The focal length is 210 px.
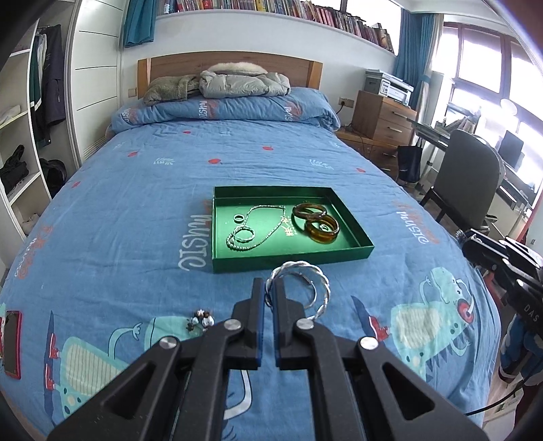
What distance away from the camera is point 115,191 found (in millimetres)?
476

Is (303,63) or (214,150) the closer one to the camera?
(214,150)

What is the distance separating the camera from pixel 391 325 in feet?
0.92

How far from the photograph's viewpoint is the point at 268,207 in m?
0.48

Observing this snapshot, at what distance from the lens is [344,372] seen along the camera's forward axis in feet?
0.17

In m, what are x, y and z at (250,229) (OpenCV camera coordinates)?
(-0.035, 0.002, 0.410)

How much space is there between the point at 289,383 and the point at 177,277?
23.3 cm

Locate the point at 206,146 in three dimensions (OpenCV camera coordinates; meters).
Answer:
(-0.250, -0.330, 0.761)

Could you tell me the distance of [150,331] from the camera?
0.24 metres

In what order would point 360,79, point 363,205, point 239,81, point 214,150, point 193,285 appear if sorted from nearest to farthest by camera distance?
point 193,285 → point 363,205 → point 214,150 → point 239,81 → point 360,79

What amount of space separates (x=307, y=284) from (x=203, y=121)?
1.18 m

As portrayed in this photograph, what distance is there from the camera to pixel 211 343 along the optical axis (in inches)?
2.64

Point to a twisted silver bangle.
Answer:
[307,288]

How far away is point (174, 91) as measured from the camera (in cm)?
97.6

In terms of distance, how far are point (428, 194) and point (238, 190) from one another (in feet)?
4.01

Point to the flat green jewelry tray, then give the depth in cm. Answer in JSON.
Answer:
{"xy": [353, 256], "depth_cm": 37.2}

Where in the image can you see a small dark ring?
(239, 218)

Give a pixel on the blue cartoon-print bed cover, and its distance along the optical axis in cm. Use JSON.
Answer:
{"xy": [119, 204], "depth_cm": 43.6}

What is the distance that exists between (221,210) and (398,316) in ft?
1.37

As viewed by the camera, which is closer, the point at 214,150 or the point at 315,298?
the point at 315,298

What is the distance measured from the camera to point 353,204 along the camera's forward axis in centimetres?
54.6

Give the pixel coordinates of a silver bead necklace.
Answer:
(258, 226)

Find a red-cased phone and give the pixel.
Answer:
(12, 343)
